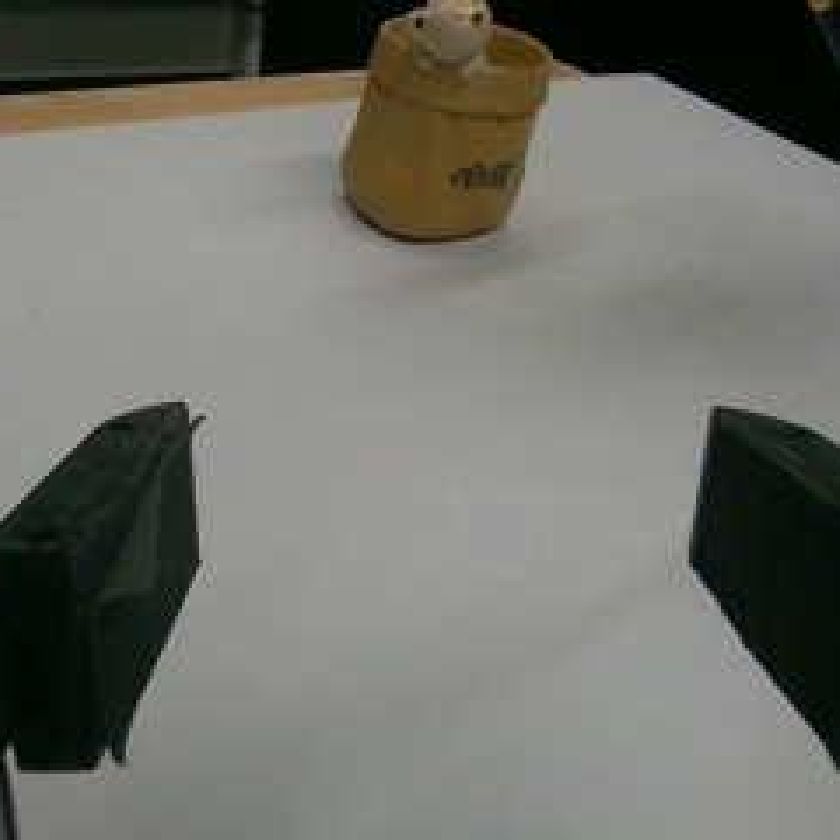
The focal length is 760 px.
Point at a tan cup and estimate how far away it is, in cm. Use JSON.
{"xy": [439, 134], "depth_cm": 31.6}
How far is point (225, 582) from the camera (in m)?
0.197
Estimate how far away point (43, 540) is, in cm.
6.6
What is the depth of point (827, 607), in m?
0.076
